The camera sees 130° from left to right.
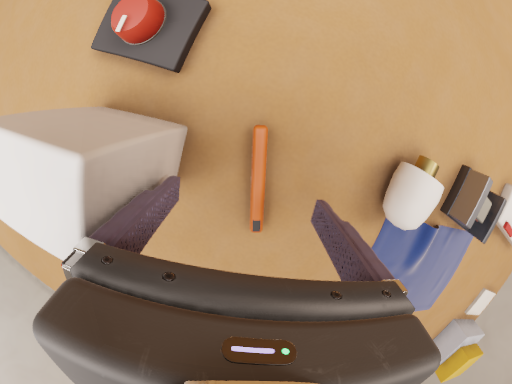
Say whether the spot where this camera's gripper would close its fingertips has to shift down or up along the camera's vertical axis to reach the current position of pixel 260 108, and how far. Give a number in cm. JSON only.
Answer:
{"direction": "up", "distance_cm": 10.0}

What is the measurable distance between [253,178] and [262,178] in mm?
10

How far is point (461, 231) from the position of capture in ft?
1.001

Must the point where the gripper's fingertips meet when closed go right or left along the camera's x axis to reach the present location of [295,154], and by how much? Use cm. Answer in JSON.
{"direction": "right", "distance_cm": 5.4}

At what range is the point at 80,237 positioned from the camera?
8.8 cm

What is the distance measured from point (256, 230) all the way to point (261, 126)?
12.3cm

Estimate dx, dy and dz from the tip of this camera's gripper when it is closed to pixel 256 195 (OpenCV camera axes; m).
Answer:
(0.008, -0.003, 0.048)

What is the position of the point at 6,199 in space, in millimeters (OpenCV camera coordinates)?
(-160, 5, 80)

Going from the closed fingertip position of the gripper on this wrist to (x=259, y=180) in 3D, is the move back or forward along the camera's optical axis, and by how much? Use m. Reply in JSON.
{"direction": "forward", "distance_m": 0.042}

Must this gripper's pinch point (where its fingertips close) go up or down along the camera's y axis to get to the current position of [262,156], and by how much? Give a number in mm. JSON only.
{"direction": "up", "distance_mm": 46}

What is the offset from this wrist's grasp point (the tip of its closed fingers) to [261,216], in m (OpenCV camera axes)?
(0.014, 0.022, 0.058)

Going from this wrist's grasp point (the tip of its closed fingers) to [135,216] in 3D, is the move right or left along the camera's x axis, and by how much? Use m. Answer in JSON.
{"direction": "left", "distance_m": 0.062}

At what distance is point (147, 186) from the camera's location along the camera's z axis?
0.169 m

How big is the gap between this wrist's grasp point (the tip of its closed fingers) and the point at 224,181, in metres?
0.069

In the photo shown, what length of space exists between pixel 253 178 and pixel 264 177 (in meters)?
0.012

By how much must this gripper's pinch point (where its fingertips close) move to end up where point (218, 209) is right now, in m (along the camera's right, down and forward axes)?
(-0.039, 0.015, 0.071)

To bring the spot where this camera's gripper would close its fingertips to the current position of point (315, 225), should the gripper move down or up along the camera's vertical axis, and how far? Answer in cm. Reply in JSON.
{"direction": "down", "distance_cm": 2.3}

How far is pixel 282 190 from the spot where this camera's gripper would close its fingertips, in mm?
76

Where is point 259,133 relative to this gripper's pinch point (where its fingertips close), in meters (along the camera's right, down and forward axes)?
(0.012, -0.069, 0.025)

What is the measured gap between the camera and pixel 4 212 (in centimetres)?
8.3
